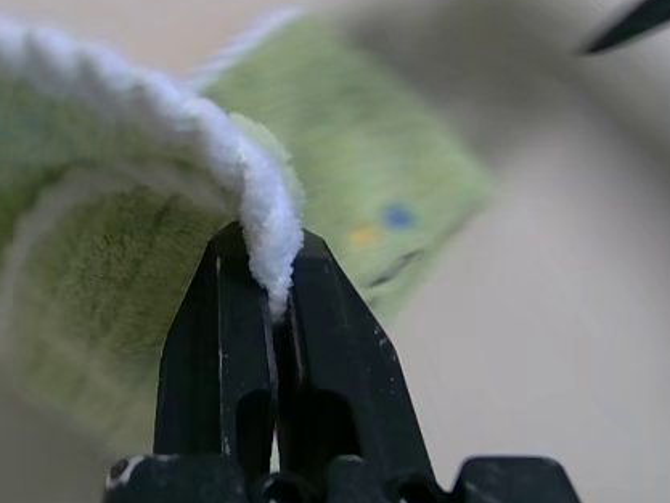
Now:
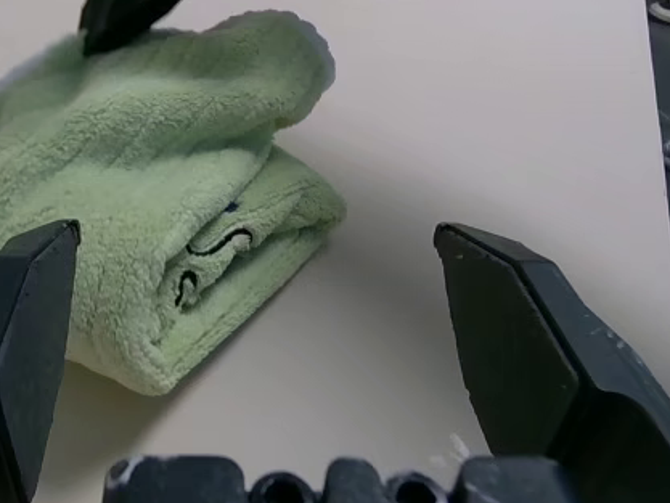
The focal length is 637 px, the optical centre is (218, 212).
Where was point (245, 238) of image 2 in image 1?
moved
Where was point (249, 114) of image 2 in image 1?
moved
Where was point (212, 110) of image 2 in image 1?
moved
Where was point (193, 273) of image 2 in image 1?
moved
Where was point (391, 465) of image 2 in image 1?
hidden
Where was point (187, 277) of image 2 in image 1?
moved
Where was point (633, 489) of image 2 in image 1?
on the gripper
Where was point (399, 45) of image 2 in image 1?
out of view
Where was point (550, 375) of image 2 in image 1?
on the gripper
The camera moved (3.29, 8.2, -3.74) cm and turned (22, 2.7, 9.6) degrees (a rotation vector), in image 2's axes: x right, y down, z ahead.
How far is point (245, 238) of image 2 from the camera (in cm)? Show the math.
Same point in image 1: it moved, so can't triangulate
Depth by eye ≈ 23.1 cm
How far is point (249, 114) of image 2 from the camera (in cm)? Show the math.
Same point in image 1: it moved, so can't triangulate
Depth by eye ≈ 23.0 cm
